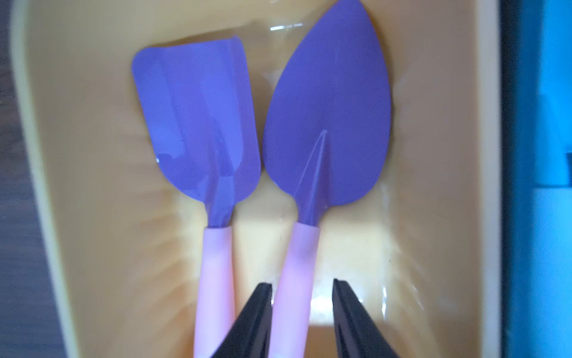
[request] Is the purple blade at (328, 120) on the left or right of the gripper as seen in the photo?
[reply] Right.
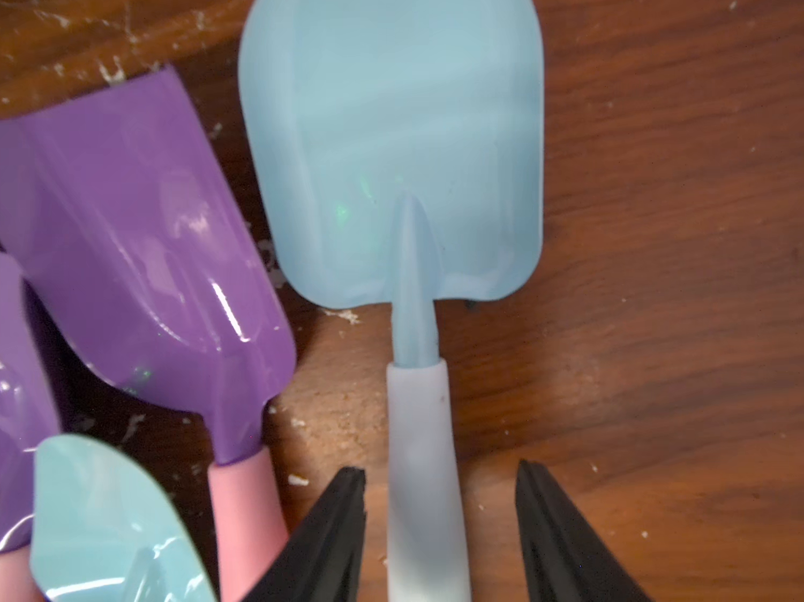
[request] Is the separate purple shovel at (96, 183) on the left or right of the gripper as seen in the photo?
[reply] Left.
